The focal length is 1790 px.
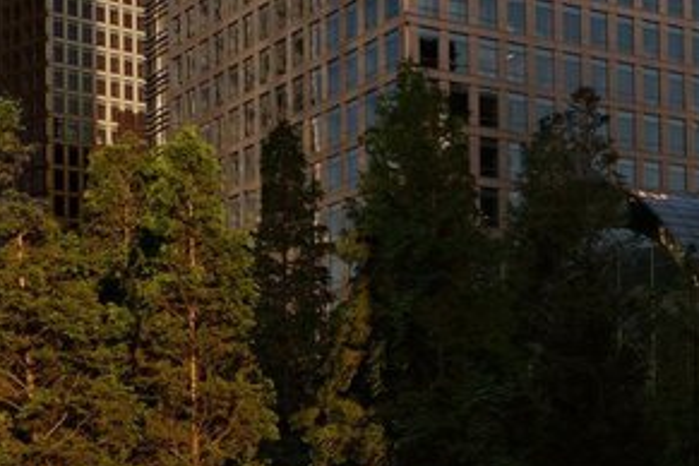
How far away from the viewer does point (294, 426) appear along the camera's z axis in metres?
39.1

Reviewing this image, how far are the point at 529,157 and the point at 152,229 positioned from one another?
1747cm

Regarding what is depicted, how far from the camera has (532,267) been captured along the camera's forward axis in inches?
1796

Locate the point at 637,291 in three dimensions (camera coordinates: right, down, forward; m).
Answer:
(7.54, 1.55, 47.01)

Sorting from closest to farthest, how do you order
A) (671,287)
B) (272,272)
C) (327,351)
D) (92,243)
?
1. (92,243)
2. (327,351)
3. (272,272)
4. (671,287)

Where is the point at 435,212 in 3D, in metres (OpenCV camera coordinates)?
(2.01, -0.47, 41.66)

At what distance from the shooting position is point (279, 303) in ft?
156

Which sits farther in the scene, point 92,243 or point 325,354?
point 325,354

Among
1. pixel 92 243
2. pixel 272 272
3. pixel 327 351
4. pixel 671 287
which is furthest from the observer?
pixel 671 287

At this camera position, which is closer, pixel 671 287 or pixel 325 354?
pixel 325 354

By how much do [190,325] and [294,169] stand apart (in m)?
14.6

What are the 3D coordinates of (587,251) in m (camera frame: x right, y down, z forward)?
(5.82, 0.45, 43.92)

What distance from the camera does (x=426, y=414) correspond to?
3911cm

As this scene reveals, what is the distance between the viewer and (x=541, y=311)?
142 feet

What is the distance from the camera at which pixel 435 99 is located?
1726 inches

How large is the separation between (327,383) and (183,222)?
249 inches

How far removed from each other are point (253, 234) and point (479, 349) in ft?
23.0

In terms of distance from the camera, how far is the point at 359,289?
132ft

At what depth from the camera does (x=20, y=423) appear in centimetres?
3238

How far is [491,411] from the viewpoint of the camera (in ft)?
131

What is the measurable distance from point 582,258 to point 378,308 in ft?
19.2

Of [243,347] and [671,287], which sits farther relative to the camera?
[671,287]

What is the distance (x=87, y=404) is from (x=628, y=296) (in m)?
16.6
